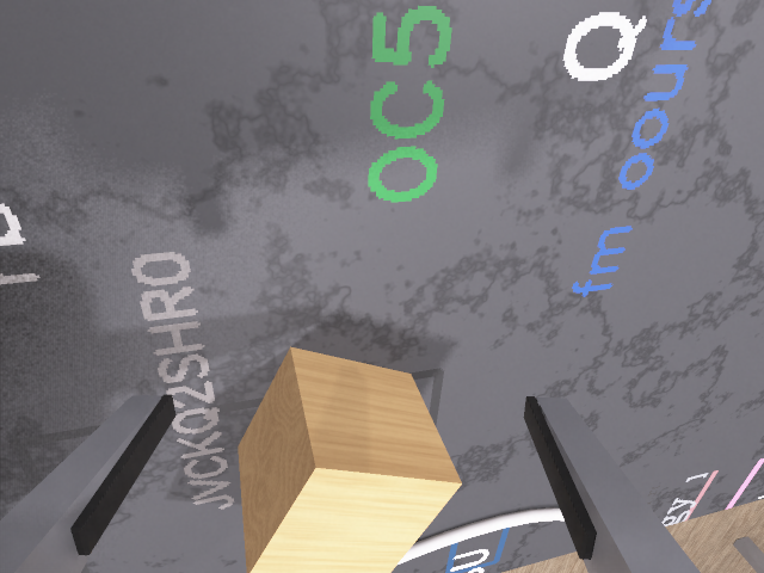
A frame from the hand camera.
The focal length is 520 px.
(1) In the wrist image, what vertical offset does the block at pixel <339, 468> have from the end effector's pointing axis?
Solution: Down 3.1 centimeters.
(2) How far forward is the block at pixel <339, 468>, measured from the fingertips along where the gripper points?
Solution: 1.8 centimeters.
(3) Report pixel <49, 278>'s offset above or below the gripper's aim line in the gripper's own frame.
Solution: Up 1.2 centimeters.
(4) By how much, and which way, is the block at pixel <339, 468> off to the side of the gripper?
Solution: Left 0.4 centimeters.
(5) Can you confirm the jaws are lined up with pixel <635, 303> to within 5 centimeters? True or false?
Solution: False.
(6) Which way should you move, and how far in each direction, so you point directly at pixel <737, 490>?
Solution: Right 21.9 centimeters, then down 17.4 centimeters.
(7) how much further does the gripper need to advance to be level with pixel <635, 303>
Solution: 9.5 centimeters.
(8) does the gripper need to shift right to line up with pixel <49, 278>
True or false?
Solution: False.
